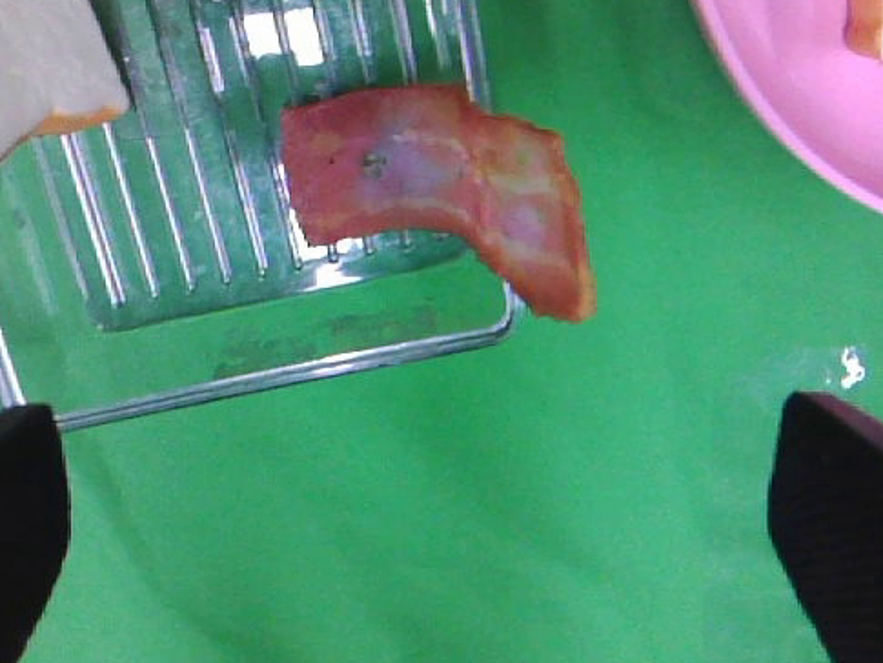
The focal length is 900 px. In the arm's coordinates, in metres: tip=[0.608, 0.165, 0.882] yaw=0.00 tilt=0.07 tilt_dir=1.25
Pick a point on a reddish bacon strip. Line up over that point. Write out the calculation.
Reddish bacon strip: pixel (399, 157)
Spot straight below the gripper: (400, 186)
Error right in the image ≈ 0.000 m
Error up in the image ≈ 0.009 m
Image right, in the arm's axes = (cos(yaw), sin(yaw)) = (cos(0.00), sin(0.00)) = (1.000, 0.000)
Image up, in the arm's axes = (-sin(yaw), cos(yaw)) = (0.000, 1.000)
Move = error right · image right + error up · image up = 0.000 · (1.000, 0.000) + 0.009 · (0.000, 1.000) = (0.000, 0.009) m
New position = tip + move = (0.608, 0.165) + (0.000, 0.009) = (0.608, 0.174) m
Distance to move = √(0.000² + 0.009²) = 0.009 m
Lined up already (within 0.02 m)? 0.009 < 0.02, so yes
